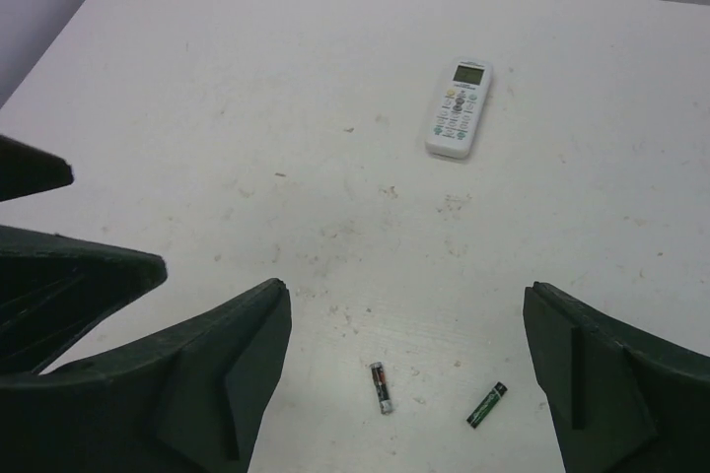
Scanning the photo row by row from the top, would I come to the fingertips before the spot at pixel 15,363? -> Yes
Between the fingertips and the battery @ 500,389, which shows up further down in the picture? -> The battery @ 500,389
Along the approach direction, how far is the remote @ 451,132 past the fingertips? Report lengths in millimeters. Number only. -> 293
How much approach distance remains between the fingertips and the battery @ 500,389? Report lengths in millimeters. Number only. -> 49
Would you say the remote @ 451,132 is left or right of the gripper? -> right
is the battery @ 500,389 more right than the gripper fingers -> Yes
